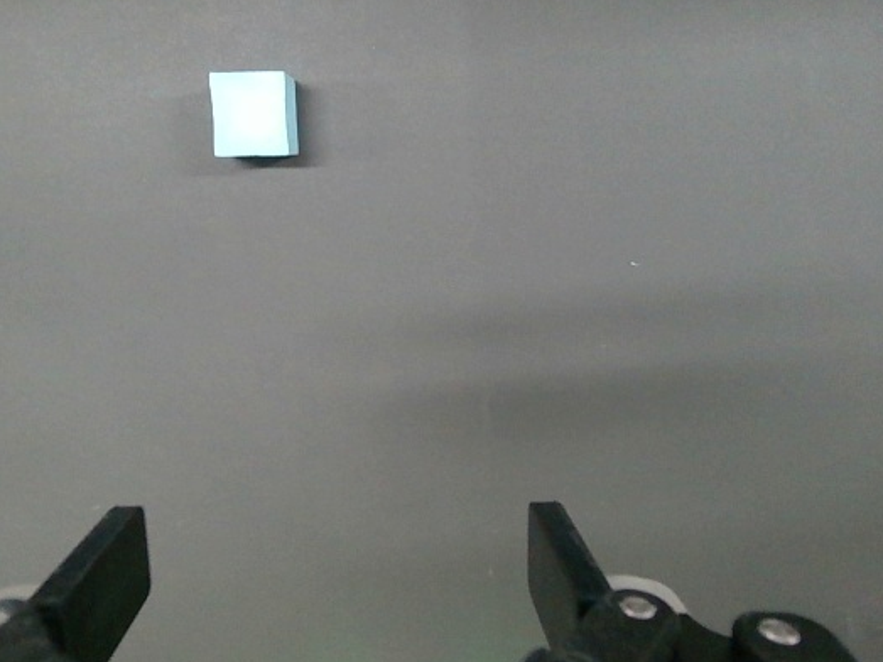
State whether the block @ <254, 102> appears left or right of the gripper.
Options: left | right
left
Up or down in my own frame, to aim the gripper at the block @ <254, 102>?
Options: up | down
up
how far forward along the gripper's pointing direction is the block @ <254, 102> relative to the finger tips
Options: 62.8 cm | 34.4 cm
34.4 cm
